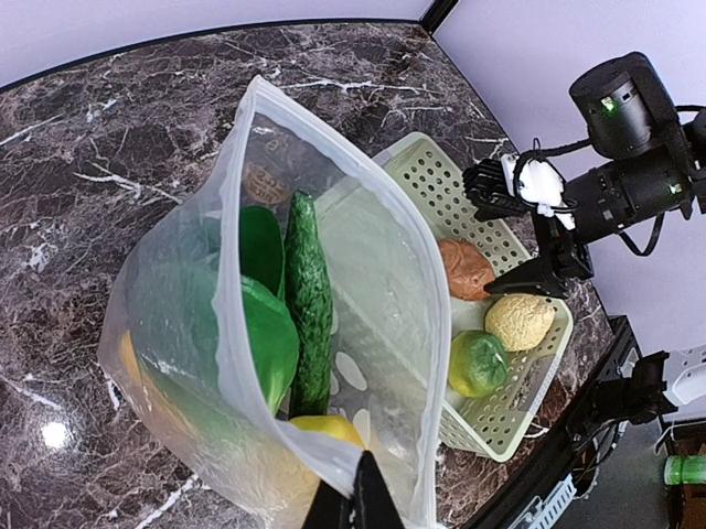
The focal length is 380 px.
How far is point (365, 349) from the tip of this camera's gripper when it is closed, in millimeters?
109

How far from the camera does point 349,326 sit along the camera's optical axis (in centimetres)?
20.5

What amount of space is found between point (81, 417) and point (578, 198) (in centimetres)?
45.5

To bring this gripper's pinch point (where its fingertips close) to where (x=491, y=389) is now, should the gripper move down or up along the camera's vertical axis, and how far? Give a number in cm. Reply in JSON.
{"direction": "down", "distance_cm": 7.4}

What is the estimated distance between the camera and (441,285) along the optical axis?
0.544 feet

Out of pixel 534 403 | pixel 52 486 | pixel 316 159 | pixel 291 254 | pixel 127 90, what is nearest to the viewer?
pixel 316 159

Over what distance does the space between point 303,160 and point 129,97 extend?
1.126 feet

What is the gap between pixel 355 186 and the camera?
167 millimetres

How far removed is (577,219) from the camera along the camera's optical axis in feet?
0.876

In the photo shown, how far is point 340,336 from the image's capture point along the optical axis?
21.0cm

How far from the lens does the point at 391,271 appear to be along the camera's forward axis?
0.605ft

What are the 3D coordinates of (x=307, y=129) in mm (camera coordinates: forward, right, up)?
(143, -14, 54)

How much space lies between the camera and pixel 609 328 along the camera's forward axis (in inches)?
22.05

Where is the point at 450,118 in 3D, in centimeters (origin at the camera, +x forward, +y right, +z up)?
(55.9, 17.2, 23.6)

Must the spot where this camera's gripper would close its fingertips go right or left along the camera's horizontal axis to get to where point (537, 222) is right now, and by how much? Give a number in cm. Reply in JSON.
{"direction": "right", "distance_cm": 16.0}

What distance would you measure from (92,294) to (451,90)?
0.608 meters

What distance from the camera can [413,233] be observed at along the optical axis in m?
0.170

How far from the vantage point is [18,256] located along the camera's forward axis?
0.880ft

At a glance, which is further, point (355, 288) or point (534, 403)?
point (534, 403)

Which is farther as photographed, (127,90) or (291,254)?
(127,90)

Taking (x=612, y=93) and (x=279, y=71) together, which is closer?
(x=612, y=93)

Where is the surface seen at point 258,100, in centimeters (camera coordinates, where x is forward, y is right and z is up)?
(13.0, -3.2, 6.2)

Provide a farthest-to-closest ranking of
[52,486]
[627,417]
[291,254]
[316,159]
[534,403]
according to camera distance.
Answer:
[627,417] > [534,403] > [52,486] > [291,254] > [316,159]

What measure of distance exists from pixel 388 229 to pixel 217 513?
0.283 metres

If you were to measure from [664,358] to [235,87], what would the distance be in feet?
2.183

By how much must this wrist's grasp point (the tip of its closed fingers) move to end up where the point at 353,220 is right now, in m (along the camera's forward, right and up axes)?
(0.090, 0.002, 0.076)

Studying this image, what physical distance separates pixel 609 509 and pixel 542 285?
1.633 feet
